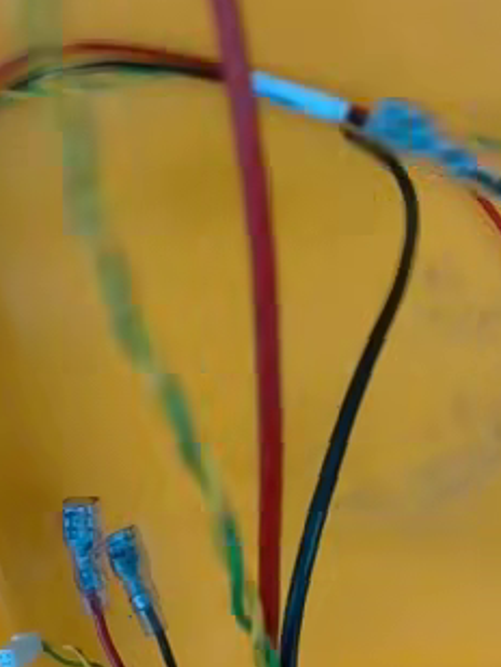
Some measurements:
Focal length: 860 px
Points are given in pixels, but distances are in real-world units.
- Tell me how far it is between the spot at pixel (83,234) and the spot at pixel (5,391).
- Somewhere around 4.7 cm.
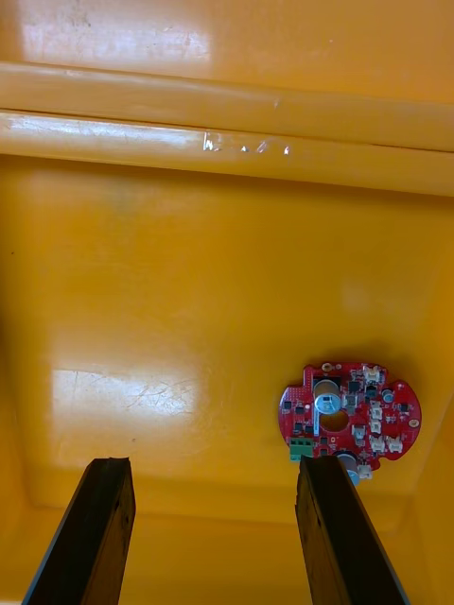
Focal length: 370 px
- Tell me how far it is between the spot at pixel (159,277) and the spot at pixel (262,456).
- Somewhere around 15.3 cm.
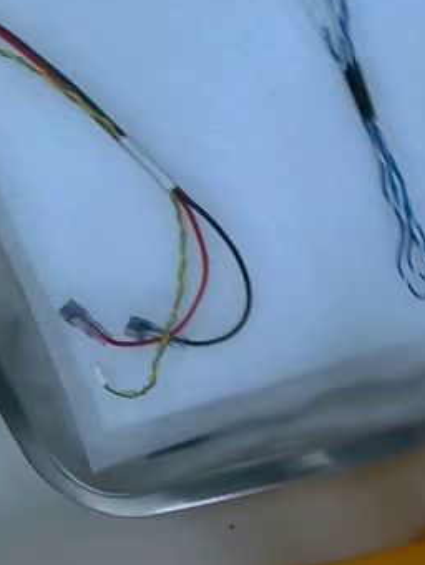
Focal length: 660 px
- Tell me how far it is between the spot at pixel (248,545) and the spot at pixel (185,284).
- Somewhere around 12.1 cm.
